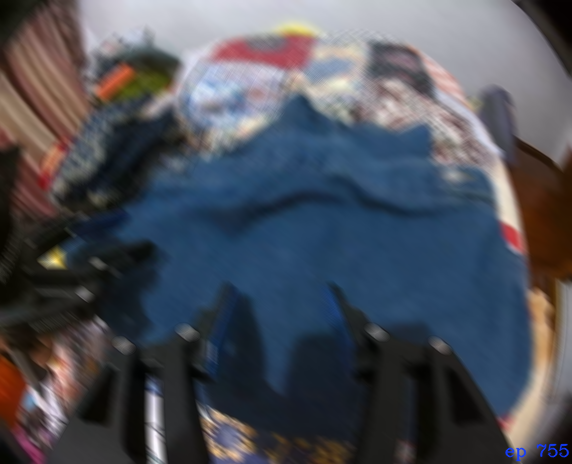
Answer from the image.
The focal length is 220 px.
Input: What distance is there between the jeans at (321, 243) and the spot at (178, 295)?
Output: 0.108 metres.
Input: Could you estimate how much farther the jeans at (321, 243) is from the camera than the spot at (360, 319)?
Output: 0.067 metres.
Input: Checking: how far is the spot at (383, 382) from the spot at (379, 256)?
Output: 0.106 metres.
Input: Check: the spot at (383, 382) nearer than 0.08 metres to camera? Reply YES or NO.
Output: YES.
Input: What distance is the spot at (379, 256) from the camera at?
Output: 0.143 metres.
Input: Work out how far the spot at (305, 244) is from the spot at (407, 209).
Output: 0.088 metres.
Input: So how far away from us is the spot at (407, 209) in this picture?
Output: 0.152 metres.
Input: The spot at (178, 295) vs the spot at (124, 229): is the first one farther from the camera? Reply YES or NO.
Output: NO.
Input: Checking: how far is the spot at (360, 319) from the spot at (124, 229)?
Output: 0.203 metres.
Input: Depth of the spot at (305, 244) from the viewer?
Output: 0.150 metres.
